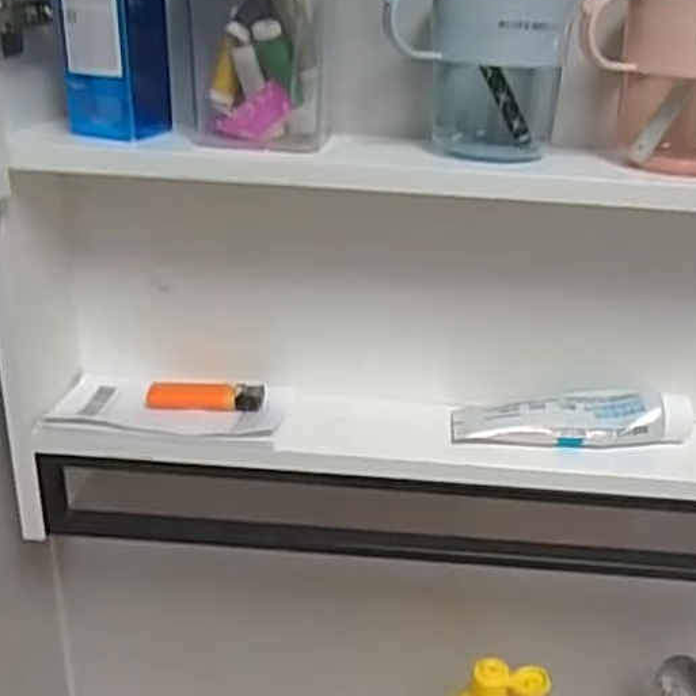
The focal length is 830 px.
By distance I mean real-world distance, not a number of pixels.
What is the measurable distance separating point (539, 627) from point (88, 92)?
2.094 feet

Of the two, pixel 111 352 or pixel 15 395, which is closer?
pixel 15 395

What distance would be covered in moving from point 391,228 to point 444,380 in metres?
0.131

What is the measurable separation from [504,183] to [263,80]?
0.525ft

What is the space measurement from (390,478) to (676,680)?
0.277 m

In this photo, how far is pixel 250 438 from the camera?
0.562 meters

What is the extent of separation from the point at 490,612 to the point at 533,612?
4.4 cm

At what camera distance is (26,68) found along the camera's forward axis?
530 mm

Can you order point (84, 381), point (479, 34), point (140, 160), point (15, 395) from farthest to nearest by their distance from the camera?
1. point (84, 381)
2. point (15, 395)
3. point (140, 160)
4. point (479, 34)

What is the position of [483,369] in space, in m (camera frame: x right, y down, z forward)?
(0.111, 0.017, 0.670)

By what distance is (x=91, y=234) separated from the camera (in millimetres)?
605

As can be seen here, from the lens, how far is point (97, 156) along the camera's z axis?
1.652 feet

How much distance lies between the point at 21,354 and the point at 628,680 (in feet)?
2.018

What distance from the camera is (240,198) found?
643mm

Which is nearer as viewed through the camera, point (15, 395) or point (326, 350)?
point (15, 395)

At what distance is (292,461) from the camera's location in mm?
568

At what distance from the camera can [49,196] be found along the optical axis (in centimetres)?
58.1

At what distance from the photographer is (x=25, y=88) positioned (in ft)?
1.721

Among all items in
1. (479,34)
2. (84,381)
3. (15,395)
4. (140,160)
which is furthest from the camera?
(84,381)

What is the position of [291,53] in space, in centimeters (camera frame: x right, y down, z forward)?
(-3.3, -17.3, 48.4)

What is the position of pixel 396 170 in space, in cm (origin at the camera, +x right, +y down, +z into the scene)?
(3.1, -11.2, 51.8)

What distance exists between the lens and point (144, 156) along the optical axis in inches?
20.01

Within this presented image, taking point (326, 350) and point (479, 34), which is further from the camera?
point (326, 350)
